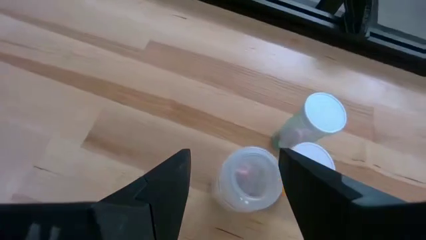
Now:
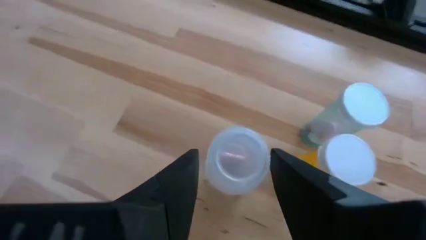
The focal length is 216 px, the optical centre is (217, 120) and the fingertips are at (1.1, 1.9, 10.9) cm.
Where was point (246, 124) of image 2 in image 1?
[217, 134]
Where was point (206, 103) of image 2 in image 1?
[178, 114]
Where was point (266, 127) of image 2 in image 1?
[237, 136]
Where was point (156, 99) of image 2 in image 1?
[126, 112]
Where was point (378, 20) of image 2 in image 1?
[339, 32]
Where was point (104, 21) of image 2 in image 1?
[72, 34]
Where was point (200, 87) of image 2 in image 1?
[172, 99]
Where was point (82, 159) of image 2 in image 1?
[46, 176]
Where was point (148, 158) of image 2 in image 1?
[118, 172]
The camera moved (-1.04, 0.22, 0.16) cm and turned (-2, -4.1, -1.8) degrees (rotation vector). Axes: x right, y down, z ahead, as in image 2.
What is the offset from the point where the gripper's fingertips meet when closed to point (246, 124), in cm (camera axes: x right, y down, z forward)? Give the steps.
Match in image 1: (217, 134)
Lens distortion: small
Corrected for the turn = (217, 134) rotated by (2, 4.1, 1.8) degrees = (232, 127)
Shift in x = 232 − 246 = -14 px
Pixels from centre = 232 − 217 = 15 px
Depth = (focal length × move right − pixels from centre × move ahead) ÷ shift = (216 × (-1.04) − 15 × 0.16) ÷ (-14) = (-224.64 − 2.4) ÷ (-14) = -227.04 ÷ (-14) = 16.2 cm
Right of the camera = (x − centre x) × depth ÷ focal length = (246 − 217) × 16.2 ÷ 216 = 2.2 cm
Down from the camera = (y − centre y) × depth ÷ focal length = (124 − 120) × 16.2 ÷ 216 = 0.3 cm
Offset = (right, down, depth) − fingertips = (2.2, 0.3, 16.2) − (1.1, 1.9, 10.9) = (1.1, -1.6, 5.3) cm
Would the fingertips close on that exact spot? no
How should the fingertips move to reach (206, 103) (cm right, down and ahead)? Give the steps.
Match in image 1: (178, 114)
Lens distortion: small
Corrected for the turn = (178, 114) rotated by (2, 4.1, 1.8) degrees = (194, 106)
Shift in x = 194 − 206 = -12 px
Pixels from centre = 194 − 217 = -23 px
Depth = (focal length × move right − pixels from centre × move ahead) ÷ shift = (216 × (-1.04) − (-23) × 0.16) ÷ (-12) = (-224.64 − (-3.68)) ÷ (-12) = -220.96 ÷ (-12) = 18.4 cm
Right of the camera = (x − centre x) × depth ÷ focal length = (206 − 217) × 18.4 ÷ 216 = -0.9 cm
Down from the camera = (y − centre y) × depth ÷ focal length = (103 − 120) × 18.4 ÷ 216 = -1.4 cm
Offset = (right, down, depth) − fingertips = (-0.9, -1.4, 18.4) − (1.1, 1.9, 10.9) = (-2.0, -3.3, 7.5) cm
Would the fingertips close on that exact spot? no
